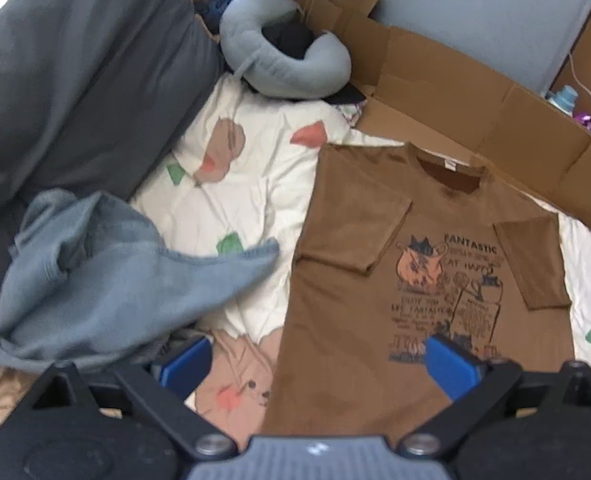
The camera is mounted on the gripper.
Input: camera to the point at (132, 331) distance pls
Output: 0.408 m
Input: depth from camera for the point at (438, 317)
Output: 0.559 m
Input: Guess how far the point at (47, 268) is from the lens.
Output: 0.363 m
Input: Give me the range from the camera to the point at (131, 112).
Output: 0.557 m
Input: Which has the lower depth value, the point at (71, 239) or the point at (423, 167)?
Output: The point at (71, 239)
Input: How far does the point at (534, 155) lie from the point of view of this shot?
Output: 0.690 m
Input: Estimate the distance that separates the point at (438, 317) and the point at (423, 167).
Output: 0.343 m
